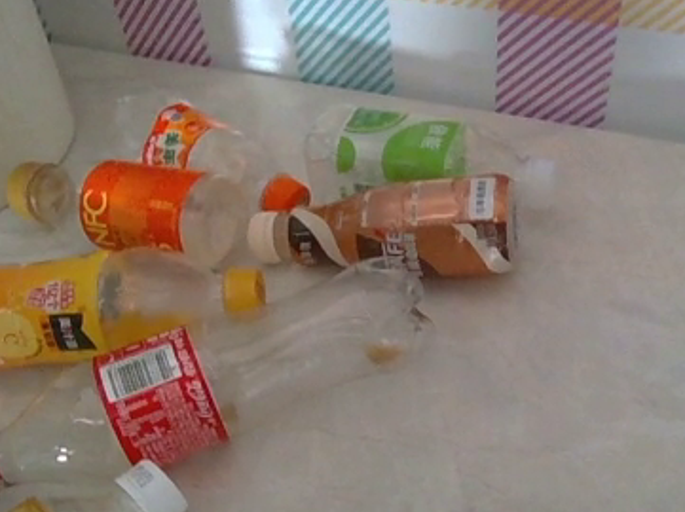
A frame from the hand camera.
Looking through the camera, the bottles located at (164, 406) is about 34.9 centimeters away.
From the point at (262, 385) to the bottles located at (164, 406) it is 4.8 centimeters.
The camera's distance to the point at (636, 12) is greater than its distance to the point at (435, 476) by 14.8 centimeters.
